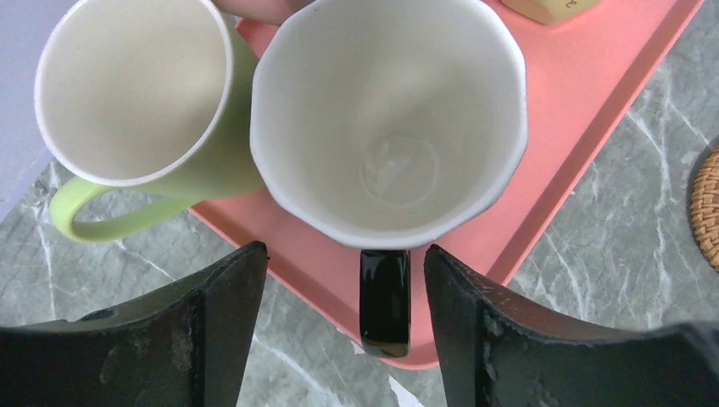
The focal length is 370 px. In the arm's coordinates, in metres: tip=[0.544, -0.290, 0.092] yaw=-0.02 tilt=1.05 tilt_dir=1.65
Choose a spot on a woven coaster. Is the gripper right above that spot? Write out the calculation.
Woven coaster: at (705, 192)
Spot straight below the gripper: (343, 248)
Gap right in the picture ≈ 0.177 m
Gap up in the picture ≈ 0.032 m
Picture right, in the arm's axes = (cos(yaw), sin(yaw)) = (cos(-0.02), sin(-0.02)) = (1.000, -0.020)
Picture up, in the arm's axes = (-sin(yaw), cos(yaw)) = (0.020, 1.000)
Move = gap right · picture right + gap up · picture up = 0.177 · (1.000, -0.020) + 0.032 · (0.020, 1.000) = (0.178, 0.028) m
Goal = tip + move = (0.544, -0.290) + (0.178, 0.028) = (0.722, -0.262) m
Distance to move = √(0.178² + 0.028²) = 0.180 m
Lined up (within 0.02 m)? 0.180 ≥ 0.02, so no
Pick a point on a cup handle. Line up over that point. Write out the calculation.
Cup handle: at (385, 301)
Spot straight below the gripper: (343, 248)
Gap right in the picture ≈ 0.020 m
Gap up in the picture ≈ -0.018 m
Picture right, in the arm's axes = (cos(yaw), sin(yaw)) = (cos(-0.02), sin(-0.02)) = (1.000, -0.020)
Picture up, in the arm's axes = (-sin(yaw), cos(yaw)) = (0.020, 1.000)
Move = gap right · picture right + gap up · picture up = 0.020 · (1.000, -0.020) + (-0.018) · (0.020, 1.000) = (0.020, -0.018) m
Goal = tip + move = (0.544, -0.290) + (0.020, -0.018) = (0.564, -0.308) m
Distance to move = √(0.020² + (-0.018)²) = 0.027 m
Already lined up (within 0.02 m)? 0.027 ≥ 0.02, so no
